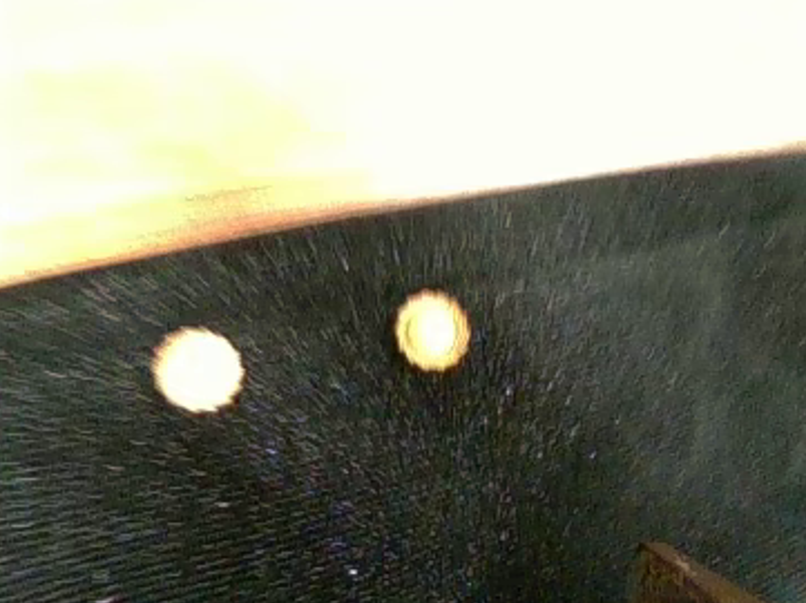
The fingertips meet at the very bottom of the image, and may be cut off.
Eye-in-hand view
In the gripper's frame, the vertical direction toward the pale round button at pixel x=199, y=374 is down.
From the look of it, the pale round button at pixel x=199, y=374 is 216 mm from the camera.
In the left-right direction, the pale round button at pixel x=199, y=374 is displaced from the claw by 33 mm to the left.
